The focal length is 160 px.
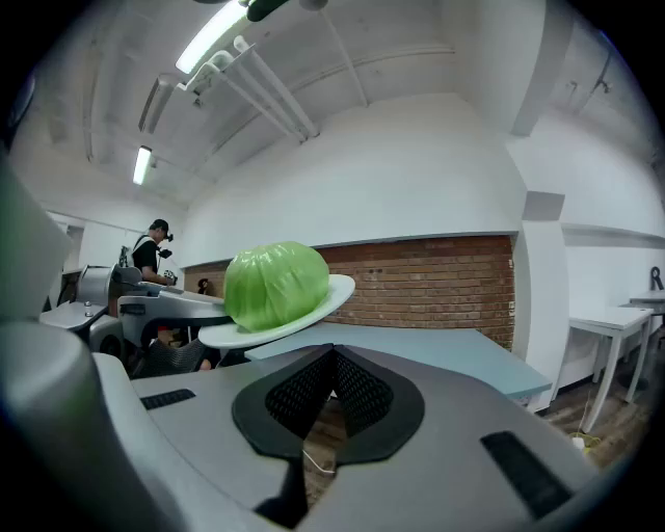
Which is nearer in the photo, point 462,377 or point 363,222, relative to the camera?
point 462,377

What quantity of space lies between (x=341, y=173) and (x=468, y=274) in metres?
1.290

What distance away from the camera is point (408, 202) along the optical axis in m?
1.005

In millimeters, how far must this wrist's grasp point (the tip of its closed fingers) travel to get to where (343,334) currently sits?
967

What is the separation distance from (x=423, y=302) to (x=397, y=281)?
24.5 cm

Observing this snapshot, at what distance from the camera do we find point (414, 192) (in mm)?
993

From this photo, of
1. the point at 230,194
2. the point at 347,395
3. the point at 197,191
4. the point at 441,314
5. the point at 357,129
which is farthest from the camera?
the point at 197,191

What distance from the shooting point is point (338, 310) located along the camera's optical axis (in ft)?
4.177

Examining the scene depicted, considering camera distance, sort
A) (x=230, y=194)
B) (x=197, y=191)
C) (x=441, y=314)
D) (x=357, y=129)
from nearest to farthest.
(x=441, y=314)
(x=357, y=129)
(x=230, y=194)
(x=197, y=191)

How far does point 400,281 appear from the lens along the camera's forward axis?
110.1cm

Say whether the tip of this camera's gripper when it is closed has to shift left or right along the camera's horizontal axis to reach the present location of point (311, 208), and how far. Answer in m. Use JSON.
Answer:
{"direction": "left", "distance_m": 0.198}

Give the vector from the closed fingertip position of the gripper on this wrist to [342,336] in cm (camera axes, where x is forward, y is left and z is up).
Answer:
(84.5, -6.0, -39.6)

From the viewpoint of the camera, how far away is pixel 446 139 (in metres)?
0.893

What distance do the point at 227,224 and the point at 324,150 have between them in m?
1.662

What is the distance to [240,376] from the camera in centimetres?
6.2

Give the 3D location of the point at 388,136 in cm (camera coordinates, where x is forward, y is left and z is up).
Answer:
(110.5, -47.3, 113.5)

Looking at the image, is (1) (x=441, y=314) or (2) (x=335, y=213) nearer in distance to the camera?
(1) (x=441, y=314)

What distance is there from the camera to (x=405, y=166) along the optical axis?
3.375ft

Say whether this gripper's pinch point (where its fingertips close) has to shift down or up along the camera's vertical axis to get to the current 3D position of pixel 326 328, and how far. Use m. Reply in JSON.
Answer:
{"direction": "down", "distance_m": 0.409}

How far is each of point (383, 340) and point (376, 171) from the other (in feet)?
4.010

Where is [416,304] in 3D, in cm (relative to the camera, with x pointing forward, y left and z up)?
(103.3, -58.7, -28.0)

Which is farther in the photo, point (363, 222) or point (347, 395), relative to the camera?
point (363, 222)

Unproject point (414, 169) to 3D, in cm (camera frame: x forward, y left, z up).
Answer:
(100.0, -60.2, 72.5)

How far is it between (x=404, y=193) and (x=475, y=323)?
3.451 feet

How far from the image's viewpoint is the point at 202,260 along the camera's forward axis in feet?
7.360

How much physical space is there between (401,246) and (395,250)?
5.6 cm

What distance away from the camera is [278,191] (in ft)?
5.121
